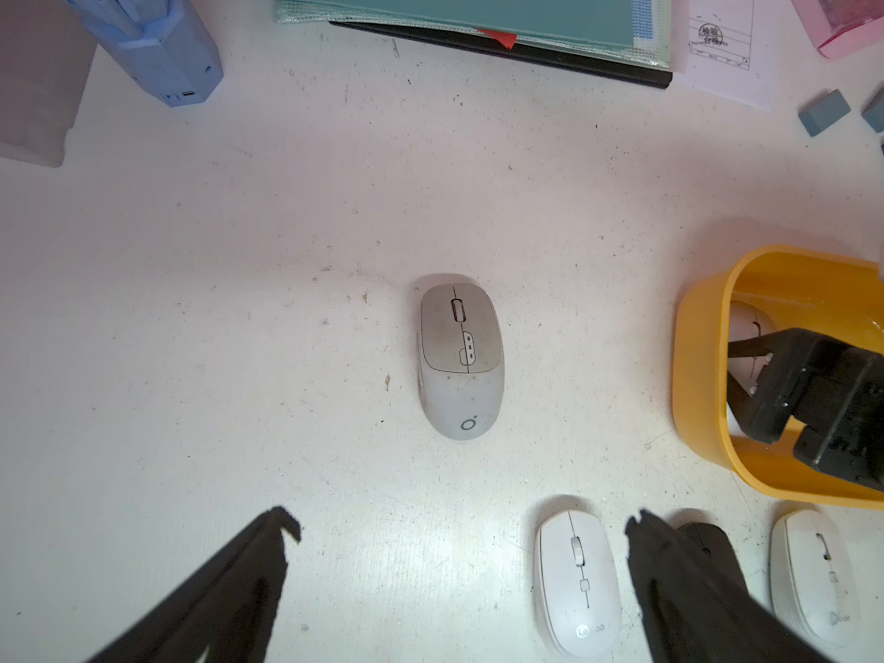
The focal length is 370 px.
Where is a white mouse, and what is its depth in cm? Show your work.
Pixel: (460, 339)
Edges: (419, 362), (503, 361)
Span in pixels = √((503 − 419)² + (362 − 361)²) = 84 px
True span ≈ 6.0 cm
Distance = focal length × true span / span in pixels = 370 × 6.0 / 84 = 26.4 cm
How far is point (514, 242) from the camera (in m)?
0.306
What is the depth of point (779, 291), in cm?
32.5
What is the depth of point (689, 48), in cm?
34.6
